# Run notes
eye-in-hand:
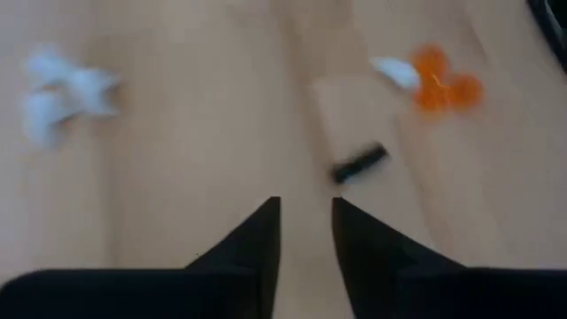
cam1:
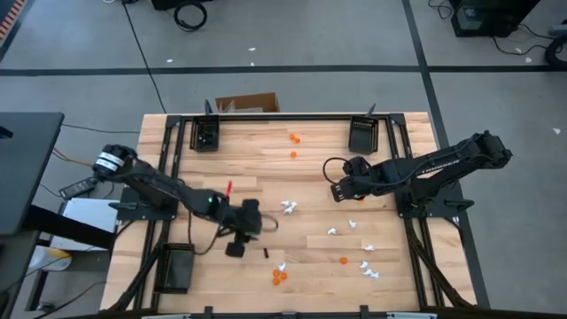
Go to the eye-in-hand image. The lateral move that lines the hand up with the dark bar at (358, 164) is 1.4 in right.
